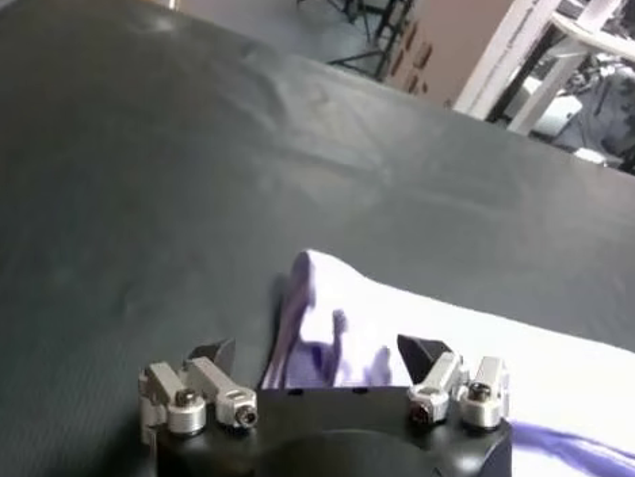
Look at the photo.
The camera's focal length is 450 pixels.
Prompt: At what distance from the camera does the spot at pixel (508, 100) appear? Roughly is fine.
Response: 92 in

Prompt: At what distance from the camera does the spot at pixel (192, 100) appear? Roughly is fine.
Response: 15 in

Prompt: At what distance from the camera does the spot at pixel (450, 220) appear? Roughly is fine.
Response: 16 in

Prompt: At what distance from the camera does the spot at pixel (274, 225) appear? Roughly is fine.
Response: 12 in

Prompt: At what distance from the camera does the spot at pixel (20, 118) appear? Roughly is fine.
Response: 12 in

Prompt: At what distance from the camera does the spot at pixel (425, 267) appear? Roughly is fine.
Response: 13 in

